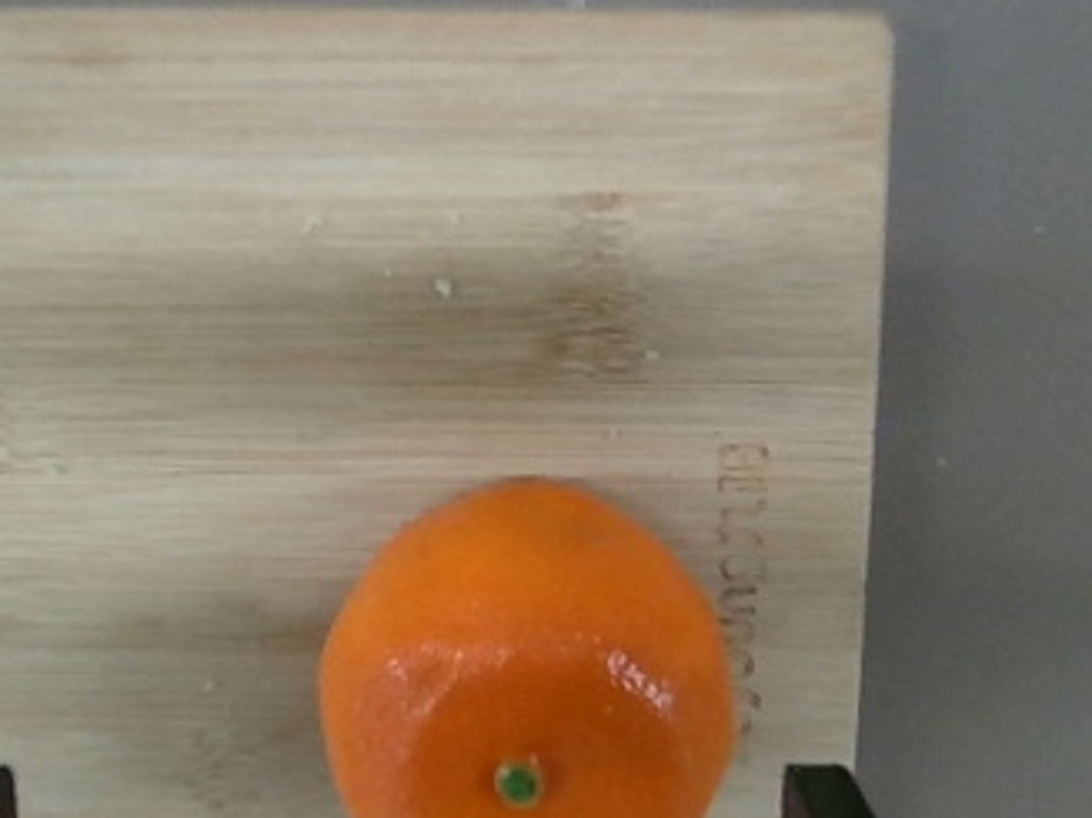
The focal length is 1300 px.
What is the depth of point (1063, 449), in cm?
27.0
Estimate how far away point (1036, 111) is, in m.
0.258
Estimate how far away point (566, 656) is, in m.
0.208
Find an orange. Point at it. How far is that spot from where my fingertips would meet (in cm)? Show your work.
Where the fingertips would meet: at (403, 794), depth ≈ 16.4 cm
Orange: at (532, 696), depth ≈ 20.7 cm
Forward = object depth − fingertip depth = 20.7 − 16.4 = 4.3 cm
Right of the fingertips ≈ 1.8 cm
Down from the fingertips ≈ 0.1 cm
Total distance = √(forward² + right² + down²) = √(4.3² + 1.8² + 0.1²) = 4.7 cm
